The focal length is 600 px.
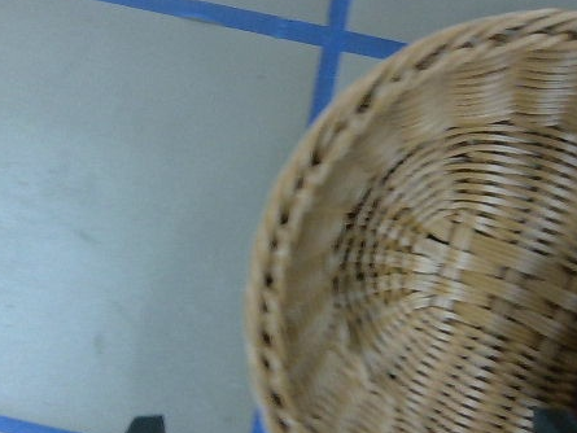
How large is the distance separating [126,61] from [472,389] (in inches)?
9.42

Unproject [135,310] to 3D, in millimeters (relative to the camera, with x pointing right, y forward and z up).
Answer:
(-80, 319, -49)

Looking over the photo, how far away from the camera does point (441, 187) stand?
11.42 inches

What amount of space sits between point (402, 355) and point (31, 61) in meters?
0.238

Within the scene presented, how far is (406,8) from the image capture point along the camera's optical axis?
11.38 inches

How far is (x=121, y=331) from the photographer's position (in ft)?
1.055

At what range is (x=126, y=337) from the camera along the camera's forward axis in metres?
0.322

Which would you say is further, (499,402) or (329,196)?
(499,402)

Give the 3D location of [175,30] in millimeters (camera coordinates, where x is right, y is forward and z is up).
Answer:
(-55, 296, 91)

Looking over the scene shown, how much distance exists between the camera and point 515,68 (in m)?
0.245

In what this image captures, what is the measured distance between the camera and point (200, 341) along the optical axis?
0.320m

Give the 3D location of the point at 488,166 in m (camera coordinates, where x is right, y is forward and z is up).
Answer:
(0.096, 0.287, 0.024)

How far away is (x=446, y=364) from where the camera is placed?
0.303 meters

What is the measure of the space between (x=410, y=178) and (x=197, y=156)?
0.349ft

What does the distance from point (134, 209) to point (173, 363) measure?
85mm

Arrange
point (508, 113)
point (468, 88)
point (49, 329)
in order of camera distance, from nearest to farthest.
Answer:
1. point (468, 88)
2. point (508, 113)
3. point (49, 329)

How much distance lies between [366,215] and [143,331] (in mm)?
133

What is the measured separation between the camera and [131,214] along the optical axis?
312mm

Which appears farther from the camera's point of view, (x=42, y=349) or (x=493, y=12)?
(x=42, y=349)

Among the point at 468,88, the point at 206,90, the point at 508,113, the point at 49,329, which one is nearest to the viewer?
the point at 468,88

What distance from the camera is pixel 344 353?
0.301m

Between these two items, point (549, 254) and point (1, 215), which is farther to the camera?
point (1, 215)

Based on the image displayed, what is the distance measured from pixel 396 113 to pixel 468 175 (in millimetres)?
61
